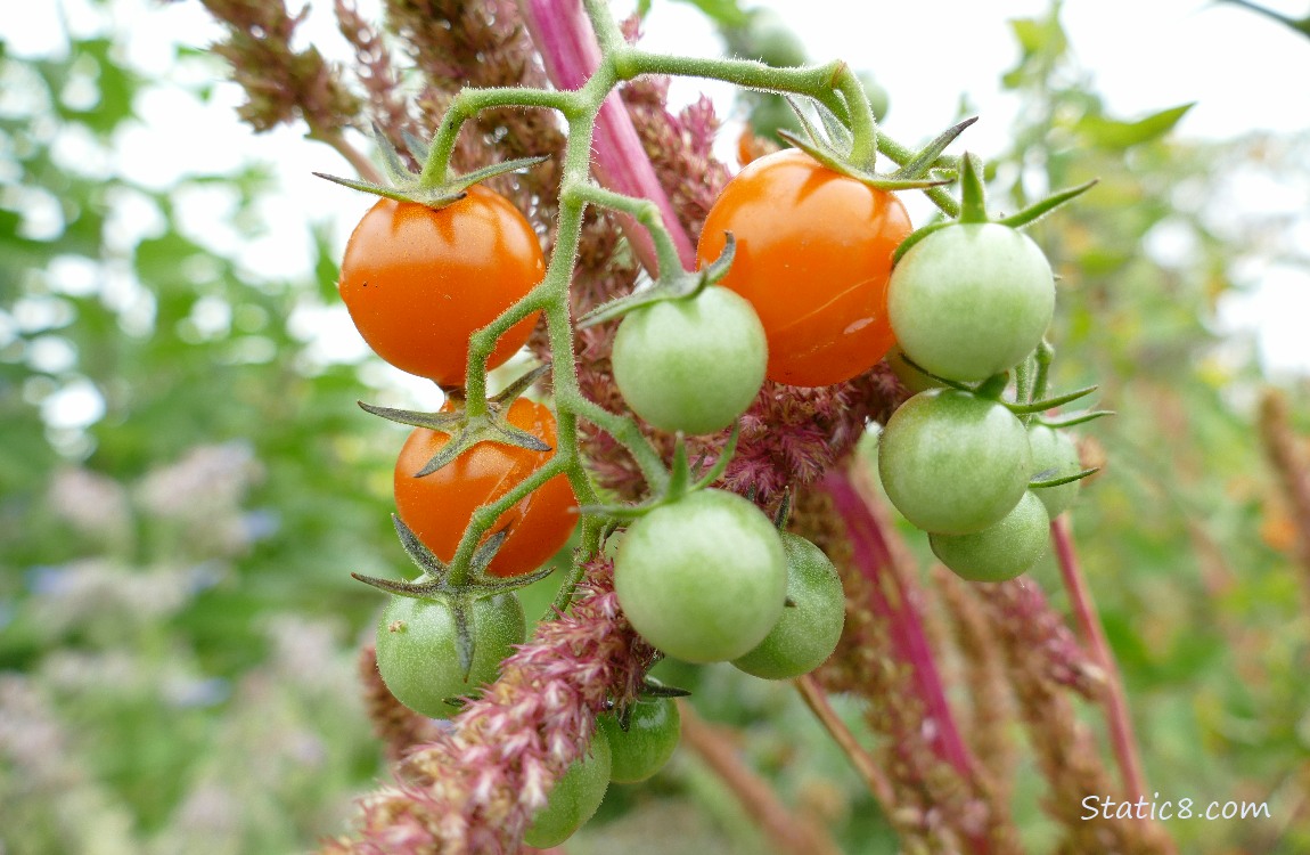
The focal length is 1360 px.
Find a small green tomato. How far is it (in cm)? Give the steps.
Pixel: (702, 576)
Edges: (614, 589), (786, 564)
Size in the image = √((786 − 614)² + (589 − 564)²) = 174 px
Physical size ≈ 1.9 cm
Depth = focal length × physical size / size in the image = 1360 × 1.9 / 174 = 14.9 cm
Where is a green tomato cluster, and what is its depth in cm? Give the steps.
Pixel: (969, 428)
Edges: (961, 226), (983, 580)
Size in the image = √((983 − 961)² + (580 − 226)²) = 355 px
Physical size ≈ 4.0 cm
Depth = focal length × physical size / size in the image = 1360 × 4.0 / 355 = 15.3 cm
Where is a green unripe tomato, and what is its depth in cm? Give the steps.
Pixel: (971, 300)
Edges: (893, 331), (1049, 269)
Size in the image = √((1049 − 893)² + (331 − 269)²) = 168 px
Physical size ≈ 1.8 cm
Depth = focal length × physical size / size in the image = 1360 × 1.8 / 168 = 14.6 cm
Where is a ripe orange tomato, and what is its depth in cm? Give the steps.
Pixel: (810, 263)
Edges: (770, 156), (852, 376)
Size in the image = √((852 − 770)² + (376 − 156)²) = 235 px
Physical size ≈ 2.7 cm
Depth = focal length × physical size / size in the image = 1360 × 2.7 / 235 = 15.6 cm
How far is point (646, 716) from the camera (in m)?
0.17
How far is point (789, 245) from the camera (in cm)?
15.6
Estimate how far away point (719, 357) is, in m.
0.14
